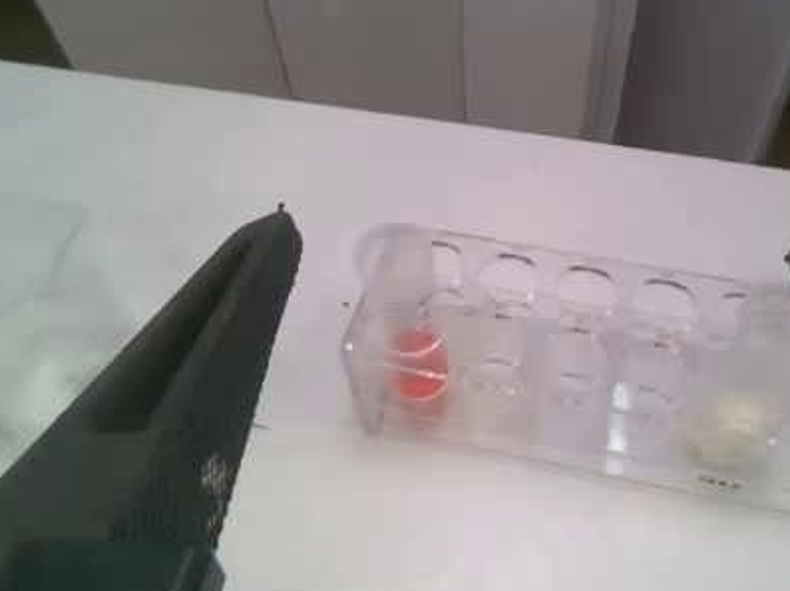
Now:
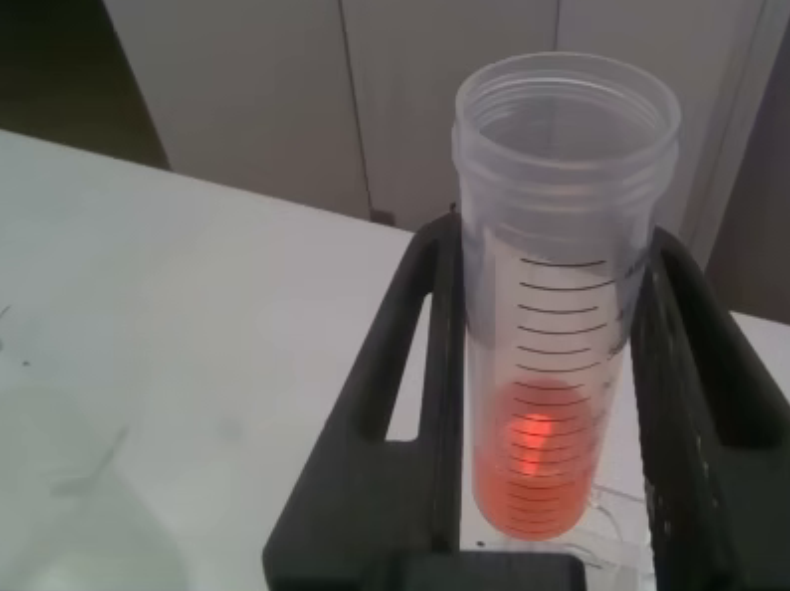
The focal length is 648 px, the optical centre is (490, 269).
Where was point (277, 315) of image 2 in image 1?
[205, 169]
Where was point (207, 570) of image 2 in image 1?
hidden
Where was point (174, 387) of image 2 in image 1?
[122, 227]
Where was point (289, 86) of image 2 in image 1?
[204, 16]
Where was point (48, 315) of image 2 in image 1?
[3, 186]
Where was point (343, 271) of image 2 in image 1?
[258, 132]
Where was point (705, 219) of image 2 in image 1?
[605, 106]
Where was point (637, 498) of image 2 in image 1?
[503, 267]
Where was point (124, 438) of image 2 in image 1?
[86, 266]
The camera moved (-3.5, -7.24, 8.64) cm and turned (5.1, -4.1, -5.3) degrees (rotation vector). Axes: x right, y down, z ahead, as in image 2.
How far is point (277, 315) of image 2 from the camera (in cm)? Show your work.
In image 1: (205, 169)
Lens distortion: small
With the camera's turn undone = (205, 169) rotated by (-5.1, 4.1, 5.3) degrees = (269, 207)
Shift in y = 207 - 315 = -108 px
Pixels from centre = 207 - 269 = -62 px
Depth = (focal length × move down - pixels from centre × move ahead) / shift = (648 × (-7.24) - (-62) × 8.64) / (-108) = (-4691.52 - (-535.68)) / (-108) = -4155.84 / (-108) = 38.5 cm
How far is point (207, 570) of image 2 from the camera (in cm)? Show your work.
In image 1: hidden, so can't triangulate
Estimated depth ≈ 27.7 cm
